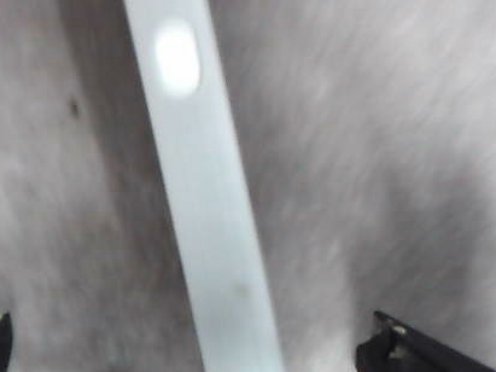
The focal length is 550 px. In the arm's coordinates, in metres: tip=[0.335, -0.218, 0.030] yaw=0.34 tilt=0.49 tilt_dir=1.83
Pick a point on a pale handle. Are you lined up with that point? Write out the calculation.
Pale handle: pixel (206, 234)
Going straight down, the gripper lands at: (193, 348)
Error right in the picture ≈ 0.003 m
Error up in the picture ≈ 0.027 m
Picture right, in the arm's axes = (cos(yaw), sin(yaw)) = (cos(0.34), sin(0.34)) = (0.943, 0.333)
Picture up, in the arm's axes = (-sin(yaw), cos(yaw)) = (-0.333, 0.943)
Move = error right · picture right + error up · picture up = 0.003 · (0.943, 0.333) + 0.027 · (-0.333, 0.943) = (-0.006, 0.026) m
New position = tip + move = (0.335, -0.218) + (-0.006, 0.026) = (0.329, -0.192) m
Length of the move = √((-0.006)² + 0.026²) = 0.027 m
Lined up (within 0.02 m)? 0.027 ≥ 0.02, so no
